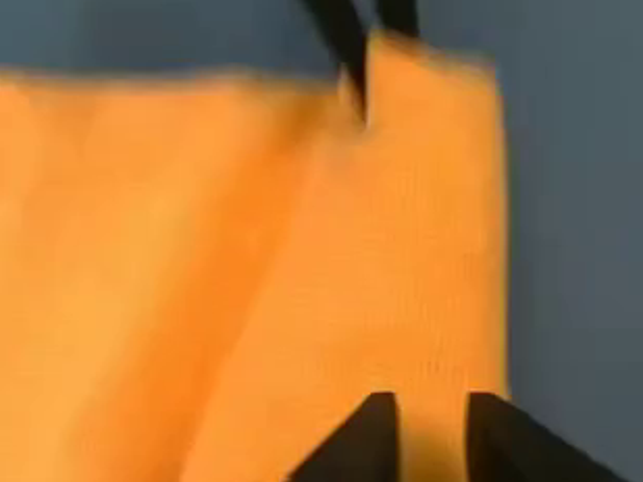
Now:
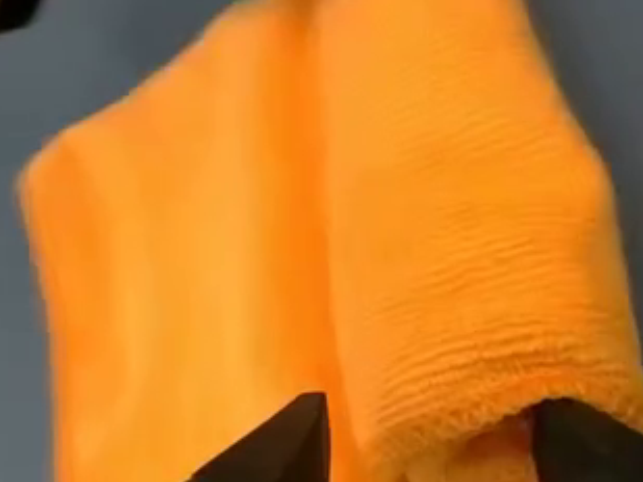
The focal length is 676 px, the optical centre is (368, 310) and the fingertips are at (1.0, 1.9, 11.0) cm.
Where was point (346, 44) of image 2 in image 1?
[342, 190]
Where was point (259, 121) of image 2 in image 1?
[214, 200]
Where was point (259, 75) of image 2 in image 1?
[236, 158]
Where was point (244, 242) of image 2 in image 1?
[138, 308]
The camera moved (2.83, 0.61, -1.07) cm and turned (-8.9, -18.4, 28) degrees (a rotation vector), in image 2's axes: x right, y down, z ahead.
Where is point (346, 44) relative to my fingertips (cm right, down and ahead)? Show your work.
In image 1: (342, 190)
Lens distortion: small
With the camera's turn undone = (342, 190) rotated by (8.9, 18.4, -28) degrees = (474, 51)
Parallax in x = 474 - 346 = 128 px
Pixels from centre = 474 - 368 = 106 px
Depth = (focal length * move right - pixels from centre * move ahead) / parallax = (676 * 2.83 - 106 * (-1.07)) / 128 = (1913.08 - (-113.42)) / 128 = 2026.5 / 128 = 15.8 cm
Right of the camera = (x - centre x) * depth / focal length = (346 - 368) * 15.8 / 676 = -0.5 cm
Down from the camera = (y - centre y) * depth / focal length = (44 - 310) * 15.8 / 676 = -6.2 cm
Offset = (right, down, depth) - fingertips = (-0.5, -6.2, 15.8) - (1.0, 1.9, 11.0) = (-1.5, -8.1, 4.8) cm
Is that point where the fingertips would close? no
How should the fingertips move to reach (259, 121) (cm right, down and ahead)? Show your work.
In image 1: (214, 200)
Lens distortion: small
With the camera's turn undone = (214, 200) rotated by (8.9, 18.4, -28) degrees = (366, 132)
Parallax in x = 366 - 259 = 107 px
Pixels from centre = 366 - 368 = -2 px
Depth = (focal length * move right - pixels from centre * move ahead) / parallax = (676 * 2.83 - (-2) * (-1.07)) / 107 = (1913.08 - 2.14) / 107 = 1910.94 / 107 = 17.9 cm
Right of the camera = (x - centre x) * depth / focal length = (259 - 368) * 17.9 / 676 = -2.9 cm
Down from the camera = (y - centre y) * depth / focal length = (121 - 310) * 17.9 / 676 = -5.0 cm
Offset = (right, down, depth) - fingertips = (-2.9, -5.0, 17.9) - (1.0, 1.9, 11.0) = (-3.9, -6.9, 6.9) cm
Is that point where the fingertips would close? no
